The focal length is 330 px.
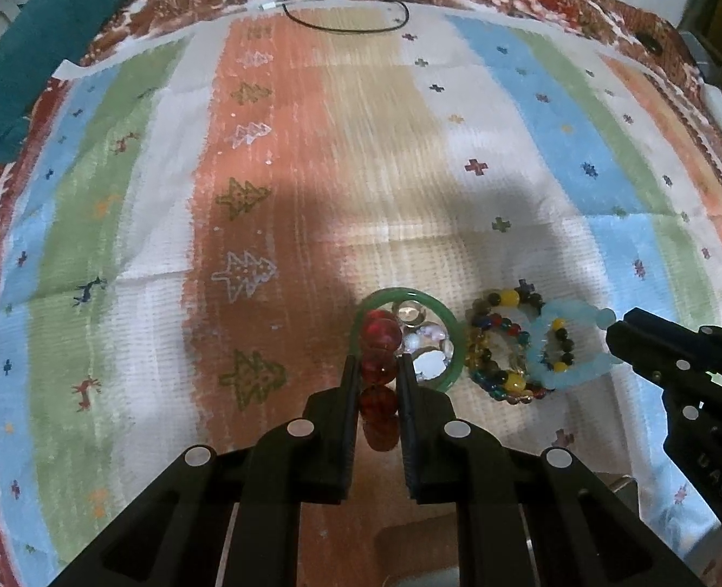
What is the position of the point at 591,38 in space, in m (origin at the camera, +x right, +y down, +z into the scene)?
(0.495, -0.554, 0.428)

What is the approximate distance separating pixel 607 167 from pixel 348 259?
1.000 feet

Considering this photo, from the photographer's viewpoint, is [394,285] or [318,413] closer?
[318,413]

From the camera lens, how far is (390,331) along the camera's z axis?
129 mm

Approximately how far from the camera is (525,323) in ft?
0.689

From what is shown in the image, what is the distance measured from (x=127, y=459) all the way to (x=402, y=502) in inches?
7.02

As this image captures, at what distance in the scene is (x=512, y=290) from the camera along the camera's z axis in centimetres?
21.7

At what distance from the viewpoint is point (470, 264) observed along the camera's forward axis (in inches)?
8.79

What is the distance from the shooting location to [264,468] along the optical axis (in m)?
0.063

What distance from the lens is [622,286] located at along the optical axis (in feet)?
0.726

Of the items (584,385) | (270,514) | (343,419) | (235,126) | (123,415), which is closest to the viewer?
(270,514)

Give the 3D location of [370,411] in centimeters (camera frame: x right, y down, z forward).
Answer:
(0.3, 4.2, 11.4)

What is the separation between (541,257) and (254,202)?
219 mm

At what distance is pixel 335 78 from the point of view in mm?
287

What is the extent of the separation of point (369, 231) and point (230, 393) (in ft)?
0.459

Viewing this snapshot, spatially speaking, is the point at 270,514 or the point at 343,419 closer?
the point at 270,514

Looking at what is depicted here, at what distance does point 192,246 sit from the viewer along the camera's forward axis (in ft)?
0.701

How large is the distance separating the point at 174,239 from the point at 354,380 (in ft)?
0.612

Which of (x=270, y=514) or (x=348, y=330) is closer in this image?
(x=270, y=514)

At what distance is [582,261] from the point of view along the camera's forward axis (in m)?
0.226

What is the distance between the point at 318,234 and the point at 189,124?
0.183 metres

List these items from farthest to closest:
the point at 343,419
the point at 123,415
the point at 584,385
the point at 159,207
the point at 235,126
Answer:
the point at 235,126, the point at 159,207, the point at 584,385, the point at 123,415, the point at 343,419

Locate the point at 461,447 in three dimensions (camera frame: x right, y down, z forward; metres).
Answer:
(0.023, 0.036, 0.069)
